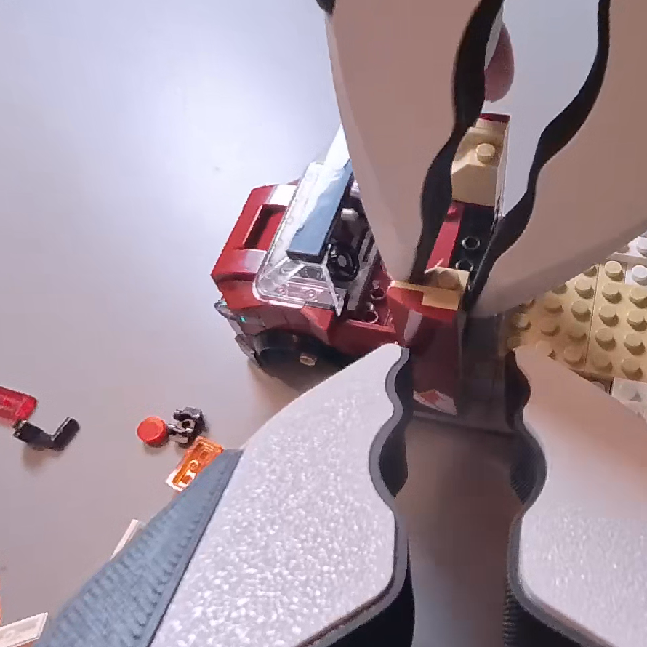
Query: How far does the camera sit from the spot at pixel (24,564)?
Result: Looks like 17.5 cm.
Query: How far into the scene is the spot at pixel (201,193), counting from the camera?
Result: Roughly 24.3 cm from the viewpoint.
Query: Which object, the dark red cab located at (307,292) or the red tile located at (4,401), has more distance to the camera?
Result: It's the red tile.
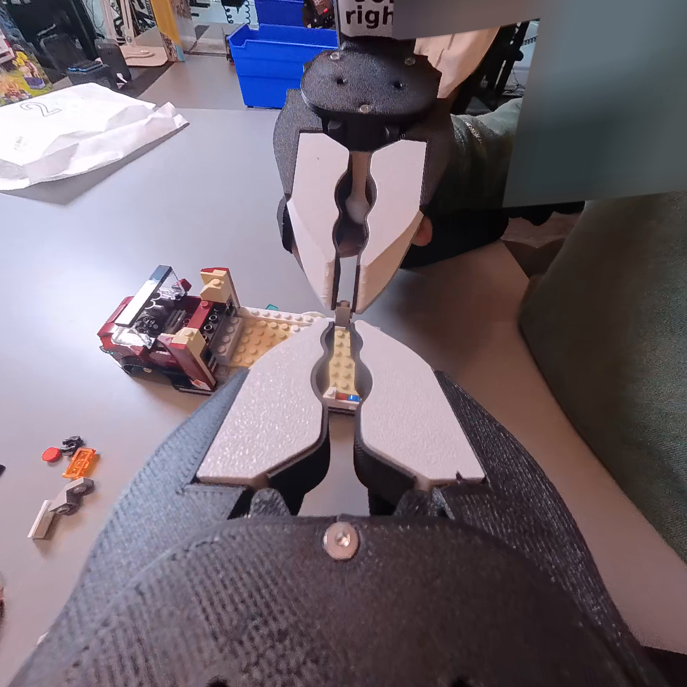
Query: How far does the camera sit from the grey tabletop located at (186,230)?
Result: Looks like 30.3 cm.
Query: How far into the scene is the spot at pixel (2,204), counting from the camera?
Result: Roughly 30.9 cm from the viewpoint.
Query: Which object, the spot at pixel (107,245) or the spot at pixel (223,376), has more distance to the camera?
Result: It's the spot at pixel (107,245).
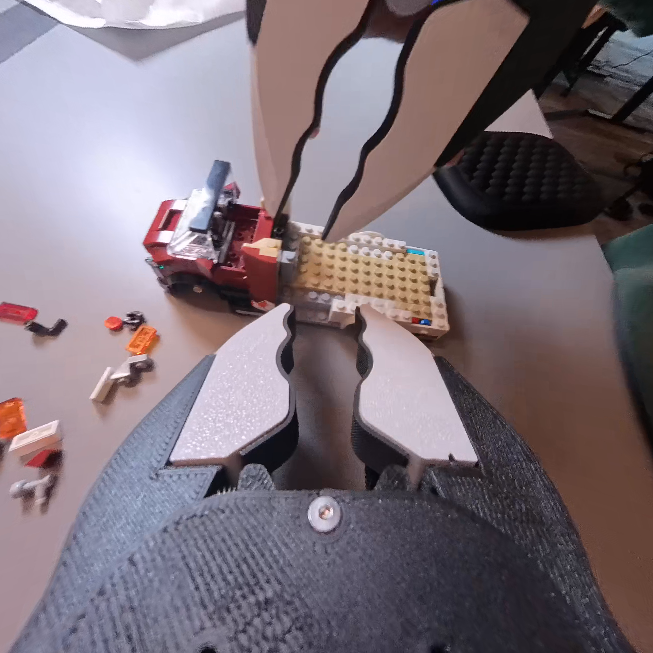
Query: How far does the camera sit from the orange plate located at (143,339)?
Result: Looks like 15.2 cm.
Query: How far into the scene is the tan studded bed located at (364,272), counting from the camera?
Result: Roughly 17.9 cm from the viewpoint.
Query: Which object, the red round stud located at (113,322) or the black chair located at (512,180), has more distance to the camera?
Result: It's the black chair.
